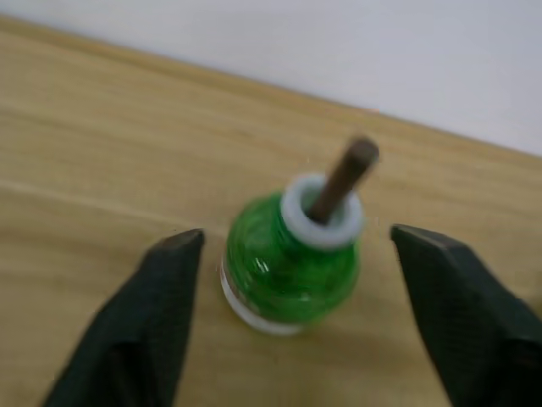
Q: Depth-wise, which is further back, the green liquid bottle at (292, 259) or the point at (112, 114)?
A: the point at (112, 114)
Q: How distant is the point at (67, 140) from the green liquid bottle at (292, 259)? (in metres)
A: ~0.121 metres
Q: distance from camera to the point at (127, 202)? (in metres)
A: ~0.133 metres
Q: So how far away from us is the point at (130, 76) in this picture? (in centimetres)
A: ~17.7 centimetres
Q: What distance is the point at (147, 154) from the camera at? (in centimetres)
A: ~15.0 centimetres
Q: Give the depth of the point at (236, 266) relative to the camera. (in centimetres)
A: ~9.4 centimetres
